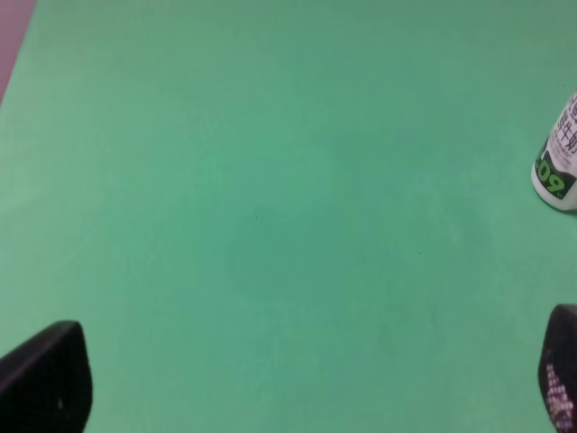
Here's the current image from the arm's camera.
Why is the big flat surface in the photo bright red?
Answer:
It isn't red; it's green.
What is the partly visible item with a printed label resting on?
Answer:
The flat green surface.
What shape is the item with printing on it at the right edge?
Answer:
It looks like a cylinder with a rounded end.
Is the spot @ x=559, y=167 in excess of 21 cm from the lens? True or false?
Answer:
True.
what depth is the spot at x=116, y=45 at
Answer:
Around 50.3 cm.
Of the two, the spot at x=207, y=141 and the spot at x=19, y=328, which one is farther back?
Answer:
The spot at x=207, y=141 is farther.
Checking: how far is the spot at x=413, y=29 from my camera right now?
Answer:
Roughly 50.8 cm.
